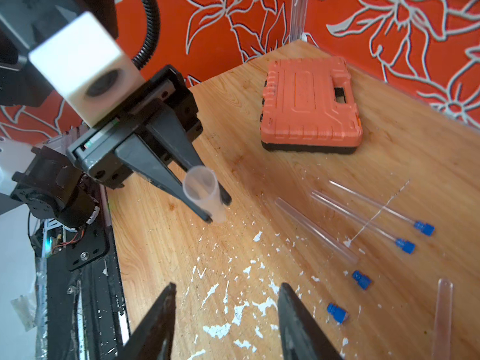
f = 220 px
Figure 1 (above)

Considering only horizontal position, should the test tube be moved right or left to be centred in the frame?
left
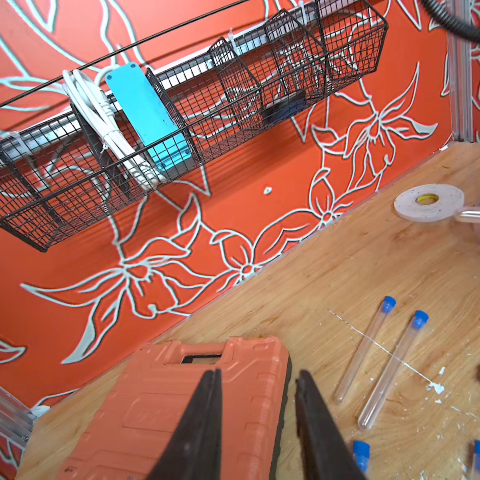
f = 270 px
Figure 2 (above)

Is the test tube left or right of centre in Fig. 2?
right
